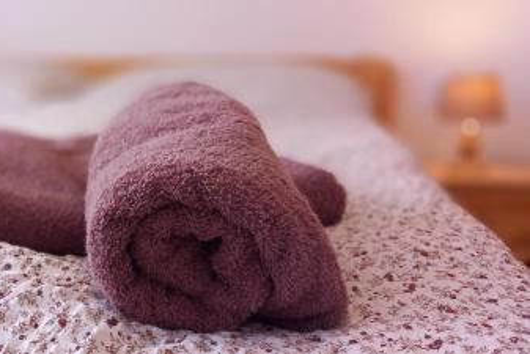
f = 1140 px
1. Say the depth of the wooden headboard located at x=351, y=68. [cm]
Close to 321.2 centimetres.
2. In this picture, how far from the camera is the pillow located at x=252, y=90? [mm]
2886 millimetres from the camera.
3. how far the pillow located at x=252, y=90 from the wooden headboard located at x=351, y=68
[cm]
That's roughly 46.0 centimetres.
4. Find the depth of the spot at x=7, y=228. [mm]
I'd say 1826 millimetres.
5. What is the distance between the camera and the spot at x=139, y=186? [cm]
Maybe 164.5 centimetres.
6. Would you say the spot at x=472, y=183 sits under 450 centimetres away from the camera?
yes
